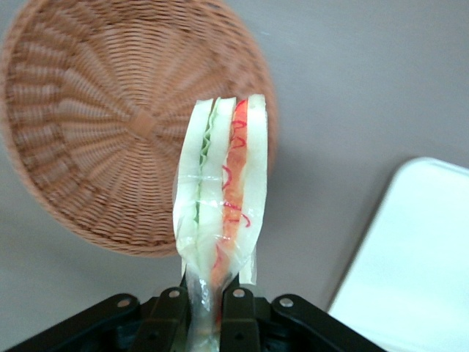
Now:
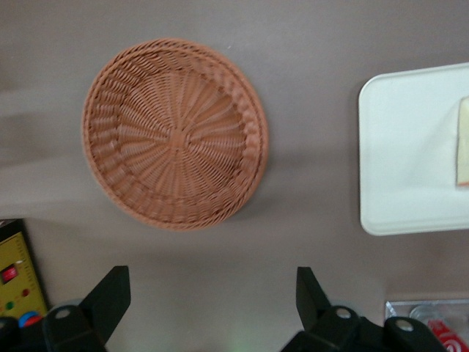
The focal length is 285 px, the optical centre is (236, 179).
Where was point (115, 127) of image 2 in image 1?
[62, 69]
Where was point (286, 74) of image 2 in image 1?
[322, 104]
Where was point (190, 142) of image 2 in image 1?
[160, 136]
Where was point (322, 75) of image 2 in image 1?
[366, 127]
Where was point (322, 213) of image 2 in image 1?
[288, 287]
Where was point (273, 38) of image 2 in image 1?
[328, 50]
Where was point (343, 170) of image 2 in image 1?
[335, 250]
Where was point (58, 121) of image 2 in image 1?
out of view
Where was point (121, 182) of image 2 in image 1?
[41, 147]
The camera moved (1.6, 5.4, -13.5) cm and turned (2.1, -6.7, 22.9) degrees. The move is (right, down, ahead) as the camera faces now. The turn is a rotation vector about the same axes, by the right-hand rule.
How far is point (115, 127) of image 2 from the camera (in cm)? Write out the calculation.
Same point in image 1: (62, 69)
Lens distortion: small
With the camera's turn undone = (62, 69) rotated by (-2.1, 6.7, -22.9) degrees = (81, 151)
Disparity in x = 81 - 115 = -34 px
Pixels from centre = 81 - 236 = -155 px
Depth = (focal length × move right - pixels from centre × move ahead) / disparity = (285 × 1.6 - (-155) × (-13.5)) / (-34) = (456 - 2092.5) / (-34) = -1636.5 / (-34) = 48.1 cm
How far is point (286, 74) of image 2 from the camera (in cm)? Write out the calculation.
Same point in image 1: (322, 104)
Lens distortion: small
With the camera's turn undone = (322, 104) rotated by (-2.1, 6.7, -22.9) degrees = (322, 78)
Disparity in x = 322 - 286 = 36 px
Pixels from centre = 322 - 236 = 86 px
Depth = (focal length × move right - pixels from centre × move ahead) / disparity = (285 × 1.6 - 86 × (-13.5)) / 36 = (456 - (-1161)) / 36 = 1617 / 36 = 44.9 cm
